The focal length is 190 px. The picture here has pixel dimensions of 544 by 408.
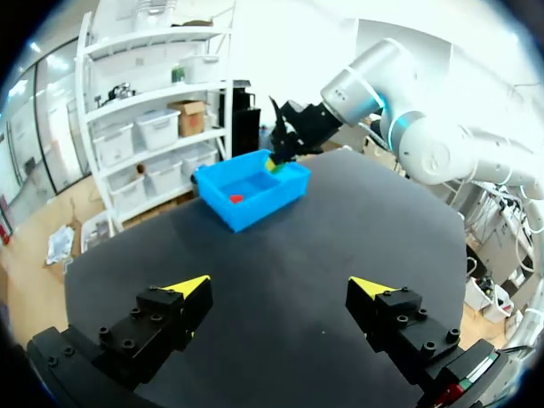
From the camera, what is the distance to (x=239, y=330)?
21.6 cm

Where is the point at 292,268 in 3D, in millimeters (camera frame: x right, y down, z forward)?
(34, 111, 311)

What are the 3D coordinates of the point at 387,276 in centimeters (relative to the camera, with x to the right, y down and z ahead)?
(22.6, 14.1, 30.0)

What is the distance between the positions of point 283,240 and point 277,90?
7.880 feet

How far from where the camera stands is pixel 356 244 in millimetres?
366

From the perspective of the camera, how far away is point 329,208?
0.46 metres

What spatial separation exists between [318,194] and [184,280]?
0.39 meters

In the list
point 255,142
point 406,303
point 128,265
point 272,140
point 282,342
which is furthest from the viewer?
point 255,142

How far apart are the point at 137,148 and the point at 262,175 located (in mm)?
1150

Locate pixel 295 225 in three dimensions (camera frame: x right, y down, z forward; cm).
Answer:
(5.0, 4.6, 39.9)

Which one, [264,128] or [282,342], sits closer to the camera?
[282,342]

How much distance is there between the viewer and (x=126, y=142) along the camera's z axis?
2.992ft

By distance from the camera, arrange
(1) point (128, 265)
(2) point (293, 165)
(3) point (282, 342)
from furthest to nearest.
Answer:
(2) point (293, 165) → (1) point (128, 265) → (3) point (282, 342)

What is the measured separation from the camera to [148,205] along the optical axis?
1.27 m

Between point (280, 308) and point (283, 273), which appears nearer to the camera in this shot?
point (280, 308)

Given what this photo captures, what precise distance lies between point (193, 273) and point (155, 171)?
131.4 cm

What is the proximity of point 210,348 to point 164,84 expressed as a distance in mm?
1866

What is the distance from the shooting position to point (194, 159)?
1404mm

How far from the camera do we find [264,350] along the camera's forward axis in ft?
0.64

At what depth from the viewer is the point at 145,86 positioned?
1.11 metres

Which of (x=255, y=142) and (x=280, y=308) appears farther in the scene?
(x=255, y=142)

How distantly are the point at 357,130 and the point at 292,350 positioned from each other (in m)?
3.06

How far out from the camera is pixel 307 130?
12.65 inches
